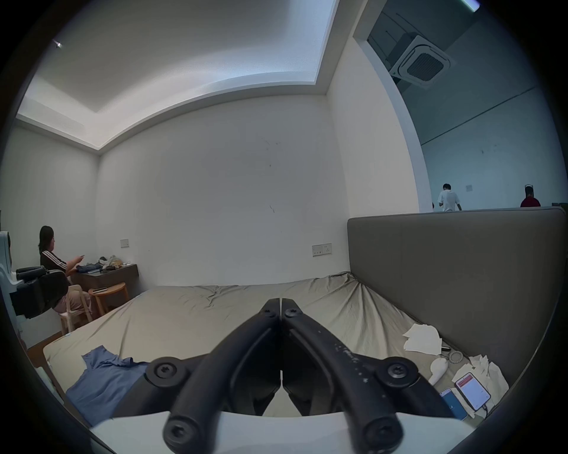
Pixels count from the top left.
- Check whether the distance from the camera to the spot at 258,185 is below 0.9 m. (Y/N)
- N
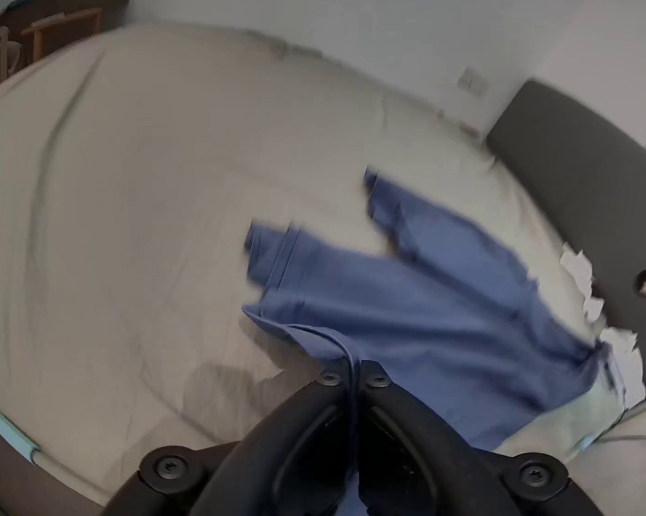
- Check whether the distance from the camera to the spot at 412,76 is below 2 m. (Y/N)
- Y
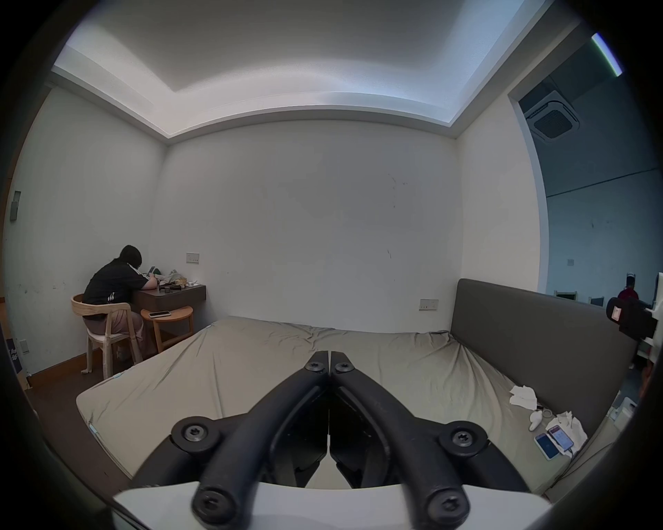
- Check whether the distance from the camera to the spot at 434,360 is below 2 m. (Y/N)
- Y
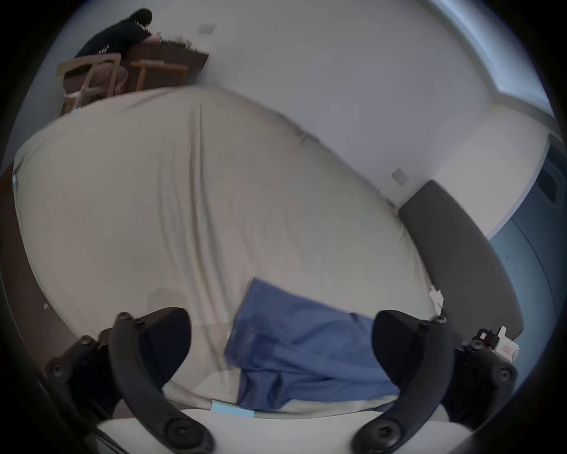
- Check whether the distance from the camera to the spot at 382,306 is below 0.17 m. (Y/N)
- N
